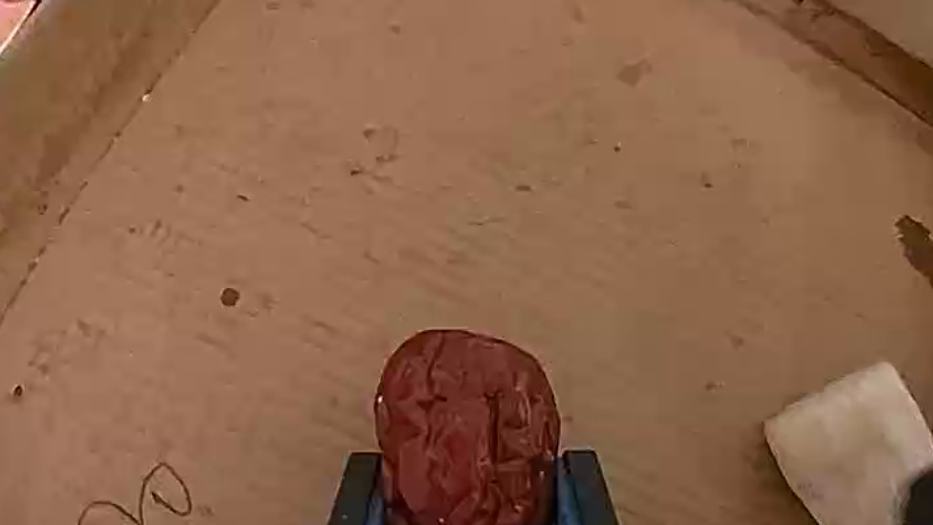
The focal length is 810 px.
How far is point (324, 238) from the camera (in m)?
0.151
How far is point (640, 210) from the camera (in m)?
0.167
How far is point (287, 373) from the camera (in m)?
0.140
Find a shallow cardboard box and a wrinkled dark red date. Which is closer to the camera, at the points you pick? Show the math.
Shallow cardboard box: pixel (459, 143), depth ~ 16.4 cm
Wrinkled dark red date: pixel (468, 477), depth ~ 10.5 cm
Compare the depths: 10.5 < 16.4
Closer: wrinkled dark red date
